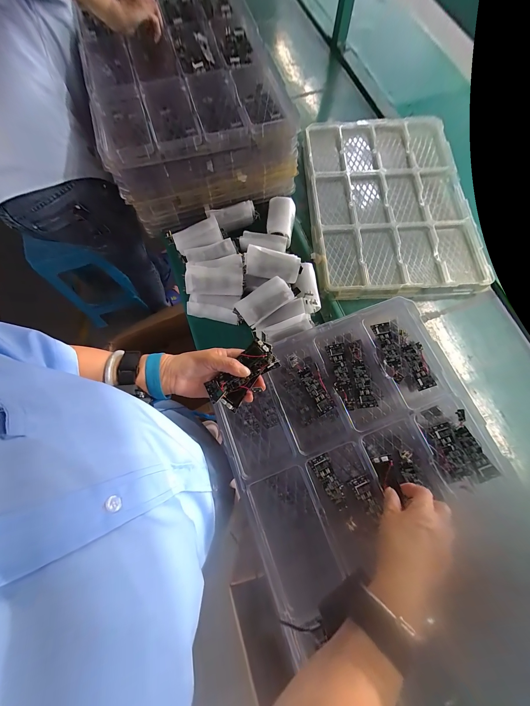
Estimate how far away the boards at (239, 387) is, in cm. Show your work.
Opposite edges: (211, 402), (271, 348)
Actual span ≈ 11.9 cm
Span in pixels = √((271 − 211)² + (402 − 348)²) = 81 px
Focal length ≈ 250 px
Depth = focal length × actual span / span in pixels = 250 × 11.9 / 81 = 36.7 cm
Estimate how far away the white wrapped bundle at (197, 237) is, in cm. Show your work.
Opposite edges: (174, 243), (219, 226)
Actual span ≈ 11.5 cm
Span in pixels = √((219 − 174)² + (243 − 226)²) = 48 px
Depth = focal length × actual span / span in pixels = 250 × 11.5 / 48 = 59.9 cm
